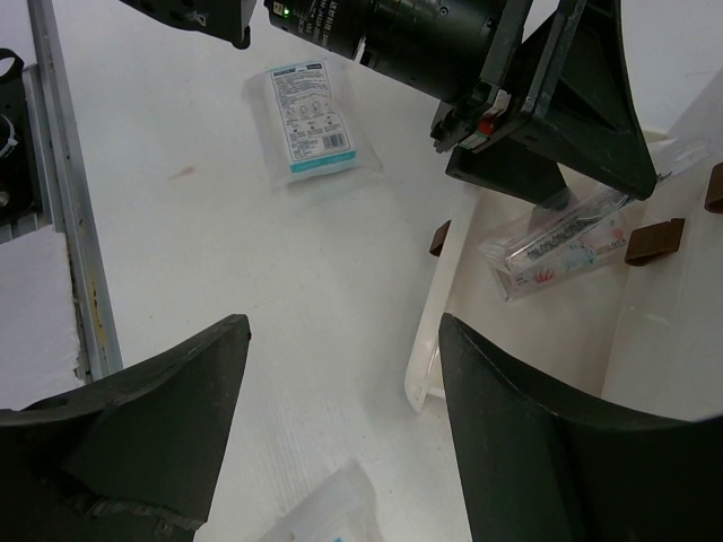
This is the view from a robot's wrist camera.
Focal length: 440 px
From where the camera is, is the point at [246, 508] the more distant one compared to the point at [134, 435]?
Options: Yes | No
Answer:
Yes
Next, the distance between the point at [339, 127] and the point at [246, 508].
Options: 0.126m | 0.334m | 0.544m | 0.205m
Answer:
0.334m
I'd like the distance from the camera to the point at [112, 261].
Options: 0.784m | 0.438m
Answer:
0.438m
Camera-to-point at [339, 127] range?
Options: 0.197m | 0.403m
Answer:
0.403m
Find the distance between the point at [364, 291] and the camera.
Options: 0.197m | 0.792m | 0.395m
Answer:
0.395m
